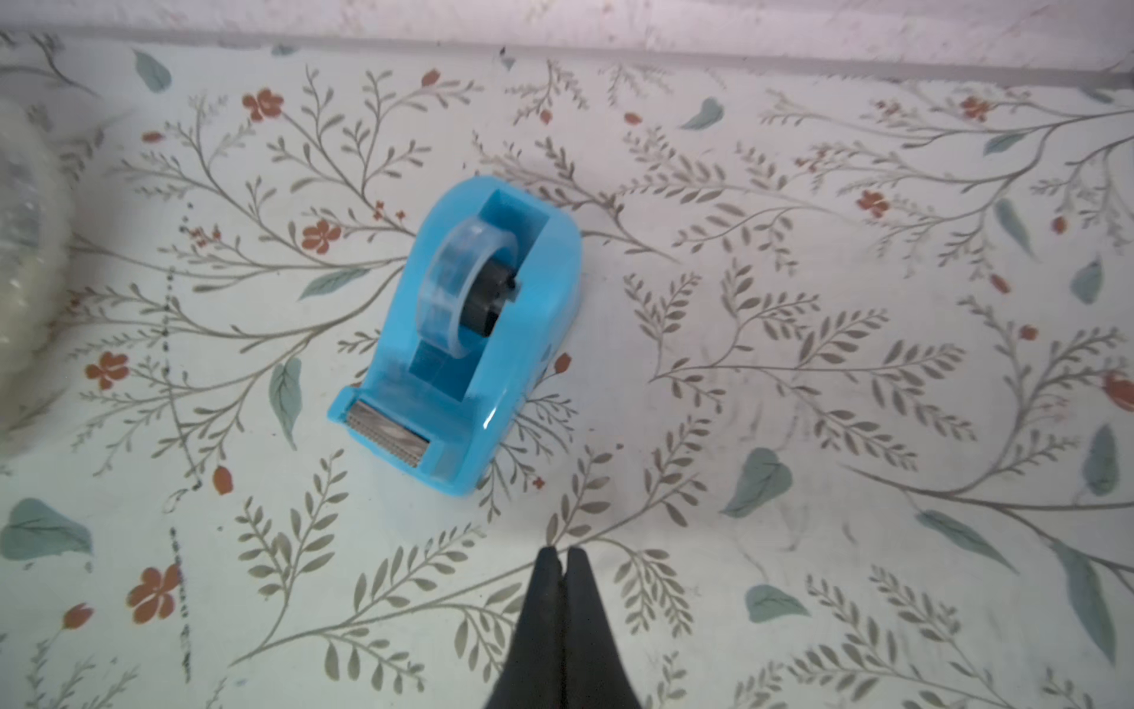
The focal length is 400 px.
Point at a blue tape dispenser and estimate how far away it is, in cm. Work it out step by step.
Position in the image: (486, 299)
Edge pixels: (399, 468), (535, 198)
Apparent size = sqrt((535 - 399)^2 + (468 - 198)^2) = 302 px
True size ≈ 9.1 cm
Depth = focal length * true size / apparent size = 400 * 9.1 / 302 = 12.1 cm
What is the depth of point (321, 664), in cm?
13.2
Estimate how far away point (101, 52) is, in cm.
19.3
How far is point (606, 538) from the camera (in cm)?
14.7
